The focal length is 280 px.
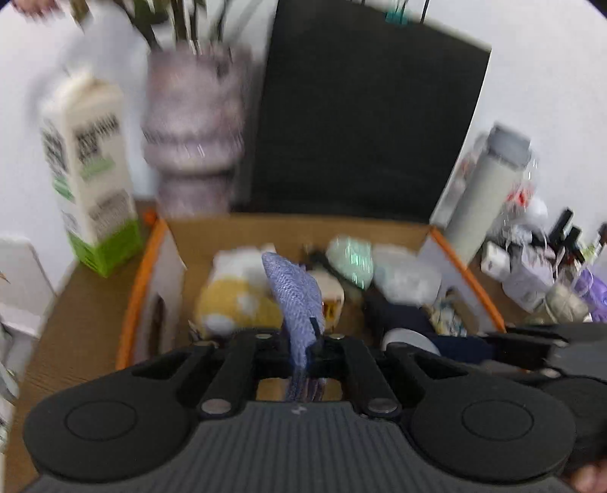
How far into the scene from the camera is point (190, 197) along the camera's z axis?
33.3 centimetres

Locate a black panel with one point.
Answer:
(360, 113)

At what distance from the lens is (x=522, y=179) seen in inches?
16.68

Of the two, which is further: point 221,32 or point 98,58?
point 98,58

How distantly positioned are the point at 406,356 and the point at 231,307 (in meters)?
0.16

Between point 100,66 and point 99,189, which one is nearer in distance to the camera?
point 99,189

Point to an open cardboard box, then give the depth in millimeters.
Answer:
[140,280], 200 millimeters

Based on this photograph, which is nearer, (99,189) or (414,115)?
(99,189)

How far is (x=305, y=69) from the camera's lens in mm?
254

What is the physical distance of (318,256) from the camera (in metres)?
0.31

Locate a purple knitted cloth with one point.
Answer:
(295, 292)

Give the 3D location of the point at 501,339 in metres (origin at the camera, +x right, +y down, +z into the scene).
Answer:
(0.131, 0.056, 0.145)

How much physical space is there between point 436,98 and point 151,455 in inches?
14.64

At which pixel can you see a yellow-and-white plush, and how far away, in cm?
[235,299], 21.9 cm

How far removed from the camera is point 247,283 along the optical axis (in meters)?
0.24

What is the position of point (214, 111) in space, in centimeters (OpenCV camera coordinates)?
(-9.1, -15.3, 26.6)

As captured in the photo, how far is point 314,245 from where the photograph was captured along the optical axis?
0.32 meters

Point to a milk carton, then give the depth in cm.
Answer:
(91, 178), 21.3 cm

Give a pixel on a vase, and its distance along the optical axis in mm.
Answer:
(193, 132), 269 mm

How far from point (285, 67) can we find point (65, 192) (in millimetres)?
264

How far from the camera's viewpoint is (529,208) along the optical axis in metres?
0.46

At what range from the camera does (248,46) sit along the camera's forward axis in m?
0.25

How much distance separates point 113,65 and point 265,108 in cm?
28.1
